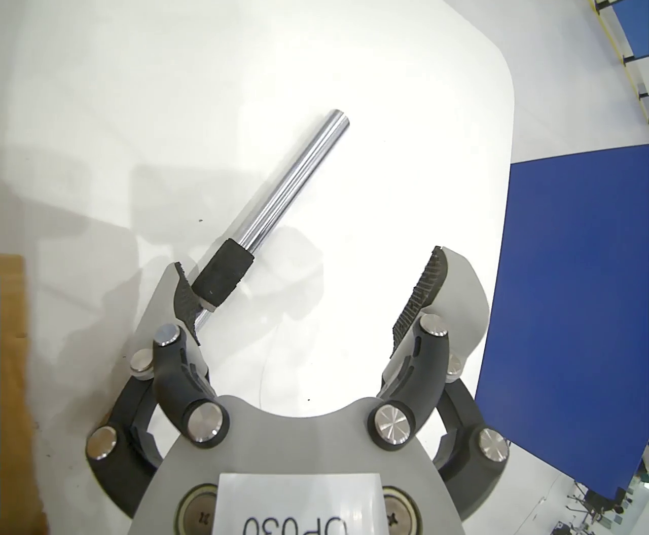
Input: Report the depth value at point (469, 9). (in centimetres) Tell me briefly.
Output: The z-distance from the camera to point (469, 9) is 112.1 cm.
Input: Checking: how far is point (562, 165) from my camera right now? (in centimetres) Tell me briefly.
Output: From the viewpoint of this photo, point (562, 165) is 42.2 cm away.
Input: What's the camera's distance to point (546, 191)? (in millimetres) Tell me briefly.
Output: The depth of point (546, 191) is 449 mm.
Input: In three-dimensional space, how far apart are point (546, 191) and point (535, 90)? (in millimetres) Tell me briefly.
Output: The actual distance between point (546, 191) and point (535, 90) is close to 1898 mm.
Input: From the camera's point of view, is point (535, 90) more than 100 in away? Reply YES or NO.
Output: NO
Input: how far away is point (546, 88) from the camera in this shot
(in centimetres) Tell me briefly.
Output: From the viewpoint of this photo, point (546, 88) is 160.8 cm away.
